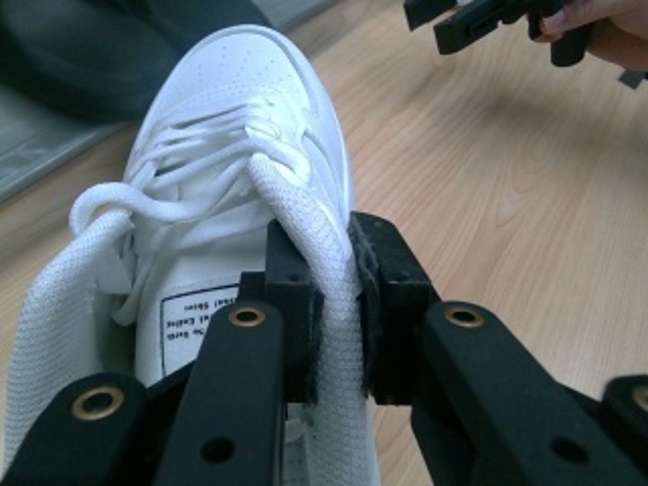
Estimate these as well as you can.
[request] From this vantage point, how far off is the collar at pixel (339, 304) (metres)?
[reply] 0.090 metres
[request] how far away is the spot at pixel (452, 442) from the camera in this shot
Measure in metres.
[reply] 0.071 metres
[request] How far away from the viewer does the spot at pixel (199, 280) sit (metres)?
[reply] 0.122 metres
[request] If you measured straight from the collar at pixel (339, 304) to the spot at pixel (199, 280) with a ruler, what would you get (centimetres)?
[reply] 5.0 centimetres
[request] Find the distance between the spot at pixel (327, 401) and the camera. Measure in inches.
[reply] 3.5 inches
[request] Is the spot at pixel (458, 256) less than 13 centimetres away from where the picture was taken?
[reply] No
